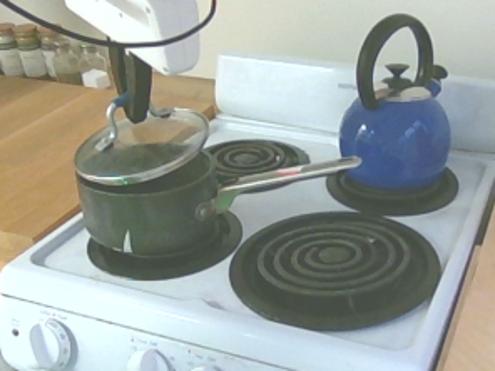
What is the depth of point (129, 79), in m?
0.676
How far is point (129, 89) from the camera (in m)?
0.685
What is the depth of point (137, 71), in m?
0.670
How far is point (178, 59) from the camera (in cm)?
59.8
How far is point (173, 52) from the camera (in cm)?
59.1
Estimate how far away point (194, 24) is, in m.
0.594
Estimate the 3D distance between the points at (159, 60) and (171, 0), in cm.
5.7
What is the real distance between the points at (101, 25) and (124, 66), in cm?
4.3
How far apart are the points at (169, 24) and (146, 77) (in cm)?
12.0
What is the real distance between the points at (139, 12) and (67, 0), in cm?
14.0
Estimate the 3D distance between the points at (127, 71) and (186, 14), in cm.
12.1
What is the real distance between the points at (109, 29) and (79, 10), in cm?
5.8
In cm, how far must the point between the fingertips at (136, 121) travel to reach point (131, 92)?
4.7
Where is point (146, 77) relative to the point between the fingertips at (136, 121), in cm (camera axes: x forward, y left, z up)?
-4.3, -2.4, 3.7
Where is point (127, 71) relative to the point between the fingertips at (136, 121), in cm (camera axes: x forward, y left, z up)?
-5.6, -0.8, 4.0
